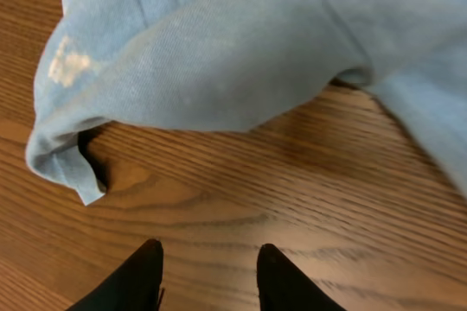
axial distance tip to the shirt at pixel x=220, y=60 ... 3.5 centimeters
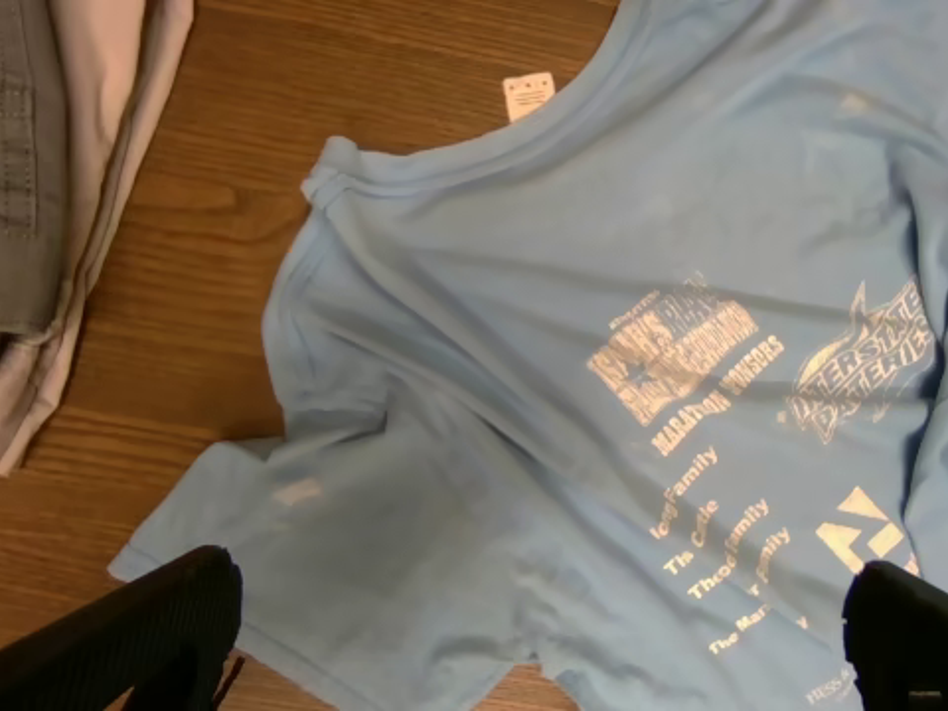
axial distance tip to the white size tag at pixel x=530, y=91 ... 29.1 centimeters
